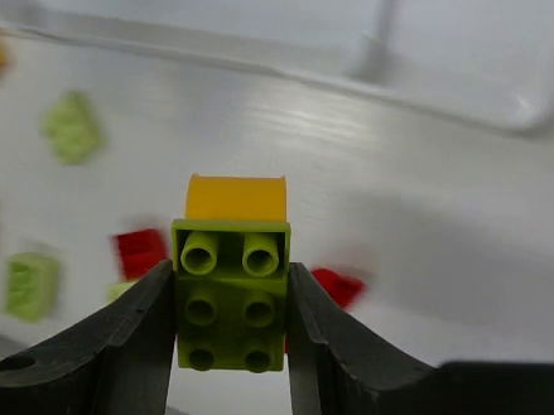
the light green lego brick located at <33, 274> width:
3.7 cm.
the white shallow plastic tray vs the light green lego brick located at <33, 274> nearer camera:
The white shallow plastic tray.
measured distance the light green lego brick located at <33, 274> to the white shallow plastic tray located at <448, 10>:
33.4 cm.
